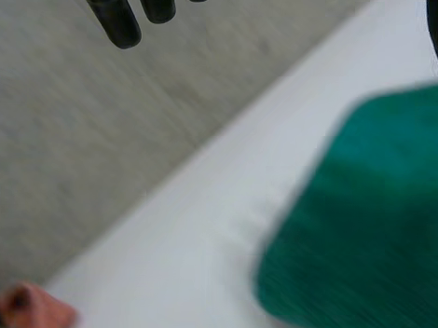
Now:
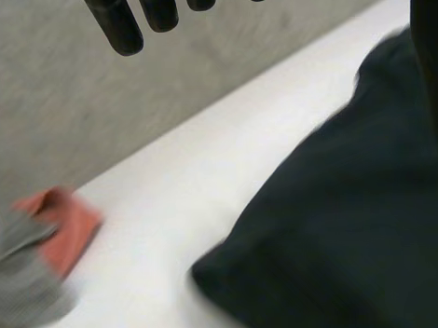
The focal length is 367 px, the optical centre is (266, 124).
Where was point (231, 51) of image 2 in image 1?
[211, 89]
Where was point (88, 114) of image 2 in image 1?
[63, 184]
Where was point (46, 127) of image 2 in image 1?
[19, 207]
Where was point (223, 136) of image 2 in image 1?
[207, 188]
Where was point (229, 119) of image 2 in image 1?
[214, 166]
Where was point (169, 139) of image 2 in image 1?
[155, 196]
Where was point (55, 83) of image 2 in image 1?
[22, 157]
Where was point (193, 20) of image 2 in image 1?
[163, 65]
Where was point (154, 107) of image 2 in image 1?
[136, 164]
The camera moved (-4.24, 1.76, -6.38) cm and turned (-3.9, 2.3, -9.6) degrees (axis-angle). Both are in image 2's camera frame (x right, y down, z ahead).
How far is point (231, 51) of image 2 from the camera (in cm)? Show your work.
Match in image 1: (211, 89)
Lens distortion: small
With the camera's turn undone = (211, 89) rotated by (3.9, -2.3, 9.6) degrees = (204, 53)
Parallax in x = 204 - 231 = -27 px
Pixels from centre = 204 - 266 = -62 px
Depth = (focal length * move right - pixels from centre * move ahead) / parallax = (367 * (-4.24) - (-62) * (-6.38)) / (-27) = (-1556.08 - 395.56) / (-27) = -1951.64 / (-27) = 72.3 cm
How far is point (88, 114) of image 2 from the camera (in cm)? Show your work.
Match in image 1: (63, 184)
Lens distortion: small
With the camera's turn undone = (63, 184) rotated by (3.9, -2.3, 9.6) degrees = (39, 123)
Parallax in x = 39 - 88 = -49 px
Pixels from centre = 39 - 266 = -227 px
Depth = (focal length * move right - pixels from centre * move ahead) / parallax = (367 * (-4.24) - (-227) * (-6.38)) / (-49) = (-1556.08 - 1448.26) / (-49) = -3004.34 / (-49) = 61.3 cm
